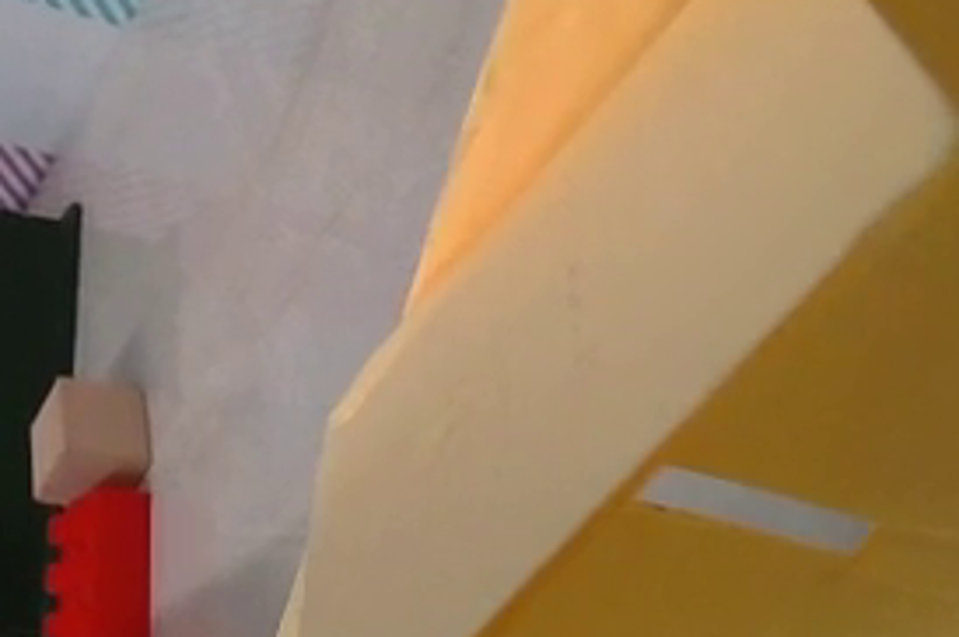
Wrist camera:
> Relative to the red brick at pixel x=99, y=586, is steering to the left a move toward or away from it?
toward
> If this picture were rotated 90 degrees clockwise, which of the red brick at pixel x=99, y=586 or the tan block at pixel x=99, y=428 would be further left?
the red brick
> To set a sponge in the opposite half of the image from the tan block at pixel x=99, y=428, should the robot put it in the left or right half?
right
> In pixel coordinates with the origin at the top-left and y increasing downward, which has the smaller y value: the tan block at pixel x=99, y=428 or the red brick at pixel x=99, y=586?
the tan block
